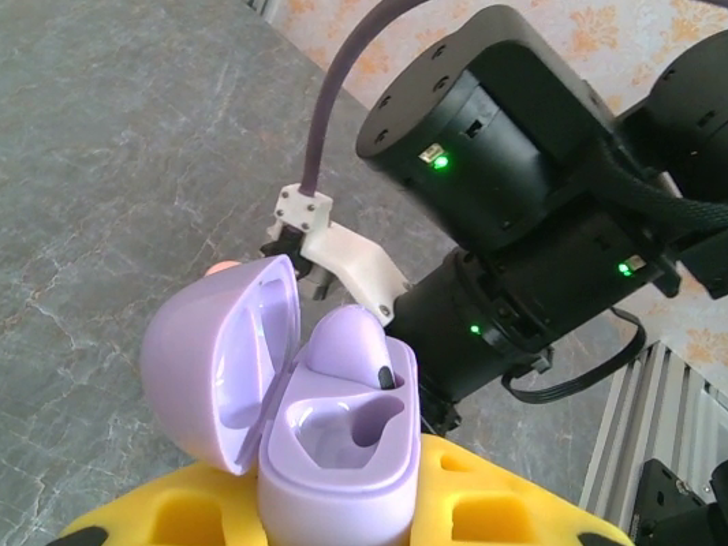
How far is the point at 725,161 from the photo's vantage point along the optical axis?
171 millimetres

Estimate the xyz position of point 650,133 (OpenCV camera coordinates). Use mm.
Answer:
(108, -53, 209)

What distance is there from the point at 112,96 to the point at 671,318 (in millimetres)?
680

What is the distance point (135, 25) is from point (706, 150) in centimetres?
58.2

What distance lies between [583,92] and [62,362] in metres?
0.30

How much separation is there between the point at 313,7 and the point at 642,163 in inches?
26.66

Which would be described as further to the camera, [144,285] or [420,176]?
[144,285]

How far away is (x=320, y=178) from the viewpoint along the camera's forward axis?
0.56 metres

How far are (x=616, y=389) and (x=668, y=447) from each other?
0.07 metres

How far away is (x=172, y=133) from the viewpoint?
0.49m

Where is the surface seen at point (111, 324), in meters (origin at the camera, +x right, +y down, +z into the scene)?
(-0.164, 0.033, 0.339)

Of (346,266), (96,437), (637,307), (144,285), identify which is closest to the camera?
(346,266)

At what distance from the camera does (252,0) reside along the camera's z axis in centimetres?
77.8

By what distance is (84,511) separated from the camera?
0.27 m

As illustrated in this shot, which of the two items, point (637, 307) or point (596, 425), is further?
point (637, 307)

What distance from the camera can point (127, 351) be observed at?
33.3 centimetres

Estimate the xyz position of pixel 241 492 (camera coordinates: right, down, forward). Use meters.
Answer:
(-0.016, 0.029, 0.069)

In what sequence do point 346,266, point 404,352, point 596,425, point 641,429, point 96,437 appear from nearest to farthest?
point 404,352
point 346,266
point 96,437
point 596,425
point 641,429

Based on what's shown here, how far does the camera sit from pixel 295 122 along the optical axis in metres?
0.60

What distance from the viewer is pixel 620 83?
0.61m

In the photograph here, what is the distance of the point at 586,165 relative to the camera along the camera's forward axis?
0.606 ft

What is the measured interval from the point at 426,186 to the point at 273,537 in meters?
0.14
